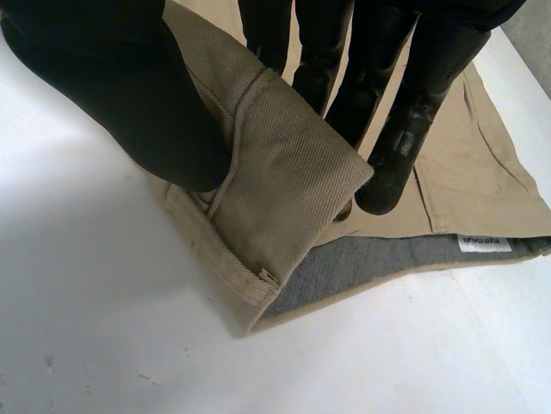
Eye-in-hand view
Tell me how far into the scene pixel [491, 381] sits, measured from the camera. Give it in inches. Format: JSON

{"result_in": 8.3}

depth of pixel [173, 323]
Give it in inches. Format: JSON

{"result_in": 5.3}

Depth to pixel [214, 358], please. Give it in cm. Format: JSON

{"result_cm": 13.7}

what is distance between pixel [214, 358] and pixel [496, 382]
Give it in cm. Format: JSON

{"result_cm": 18.9}

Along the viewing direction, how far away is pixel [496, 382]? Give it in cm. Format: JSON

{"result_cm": 21.3}

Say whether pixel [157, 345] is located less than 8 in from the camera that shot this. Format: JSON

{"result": true}

